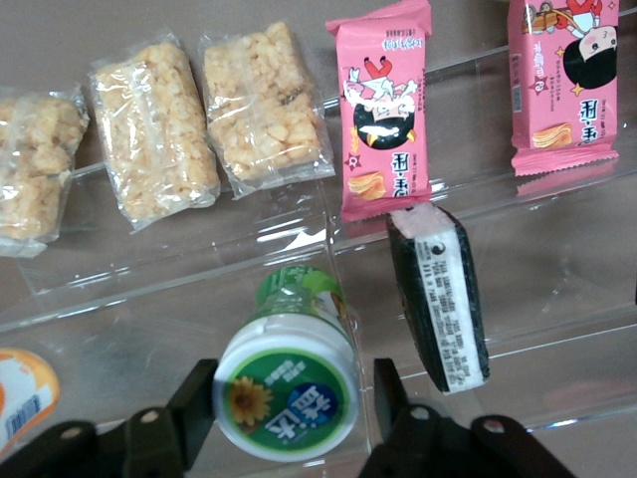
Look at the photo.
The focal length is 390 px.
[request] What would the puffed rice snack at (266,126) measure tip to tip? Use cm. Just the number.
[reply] 9.9
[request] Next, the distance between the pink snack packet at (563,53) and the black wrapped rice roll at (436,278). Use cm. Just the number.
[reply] 15.0
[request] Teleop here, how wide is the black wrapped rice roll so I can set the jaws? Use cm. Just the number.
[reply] 3.3
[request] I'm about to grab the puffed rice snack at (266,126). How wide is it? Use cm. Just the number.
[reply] 6.9
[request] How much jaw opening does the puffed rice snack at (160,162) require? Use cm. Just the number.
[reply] 7.3
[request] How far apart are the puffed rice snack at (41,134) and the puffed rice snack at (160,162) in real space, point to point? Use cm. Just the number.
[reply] 8.4
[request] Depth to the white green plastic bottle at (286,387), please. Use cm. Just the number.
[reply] 13.7
